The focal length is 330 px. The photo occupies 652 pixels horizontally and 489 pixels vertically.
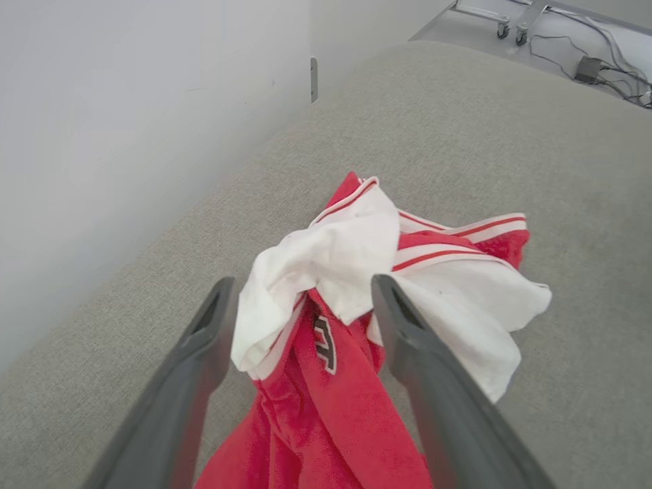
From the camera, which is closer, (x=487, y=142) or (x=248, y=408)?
(x=248, y=408)

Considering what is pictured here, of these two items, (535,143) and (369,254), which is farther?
(535,143)

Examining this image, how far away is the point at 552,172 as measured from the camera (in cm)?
37.7

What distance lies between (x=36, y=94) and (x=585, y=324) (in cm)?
50.6

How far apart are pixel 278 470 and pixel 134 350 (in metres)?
0.150

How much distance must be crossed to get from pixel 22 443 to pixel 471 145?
1.647 feet

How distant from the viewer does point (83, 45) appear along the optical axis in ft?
0.949

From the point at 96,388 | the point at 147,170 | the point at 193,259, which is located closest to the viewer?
the point at 96,388

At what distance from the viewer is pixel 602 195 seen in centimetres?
35.9

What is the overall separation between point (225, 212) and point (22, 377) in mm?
220

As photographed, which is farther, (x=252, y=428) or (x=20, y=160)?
(x=20, y=160)

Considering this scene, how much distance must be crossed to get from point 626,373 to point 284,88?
57.1cm

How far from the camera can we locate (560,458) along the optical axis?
0.215 m

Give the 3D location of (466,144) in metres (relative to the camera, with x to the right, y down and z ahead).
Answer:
(0.170, -0.121, 0.407)

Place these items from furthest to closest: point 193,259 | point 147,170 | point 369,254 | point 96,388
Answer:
point 147,170, point 193,259, point 96,388, point 369,254

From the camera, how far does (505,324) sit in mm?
235

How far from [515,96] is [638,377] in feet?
1.205

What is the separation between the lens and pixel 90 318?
27.7 cm

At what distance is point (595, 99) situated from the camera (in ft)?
1.522

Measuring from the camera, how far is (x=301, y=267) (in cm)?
18.2

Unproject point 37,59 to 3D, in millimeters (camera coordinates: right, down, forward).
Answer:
(-251, -162, 262)

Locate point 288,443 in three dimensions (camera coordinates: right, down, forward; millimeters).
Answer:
(-20, 110, 185)

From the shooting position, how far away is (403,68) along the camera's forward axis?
46.8cm
